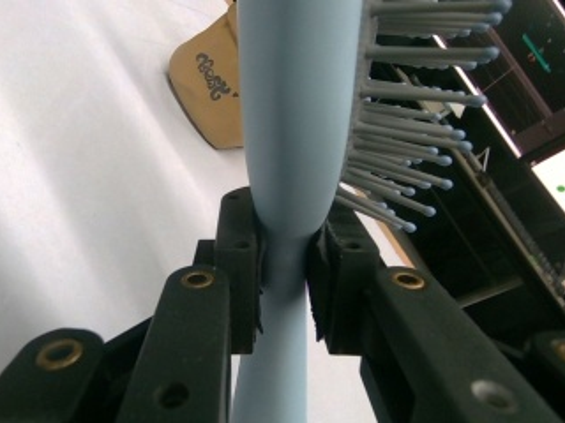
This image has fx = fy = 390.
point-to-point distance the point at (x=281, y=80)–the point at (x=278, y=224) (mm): 32
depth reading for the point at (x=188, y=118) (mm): 253
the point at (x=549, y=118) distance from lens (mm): 1445
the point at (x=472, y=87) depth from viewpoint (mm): 1483
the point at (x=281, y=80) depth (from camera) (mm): 66
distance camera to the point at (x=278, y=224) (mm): 86
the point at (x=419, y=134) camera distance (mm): 98
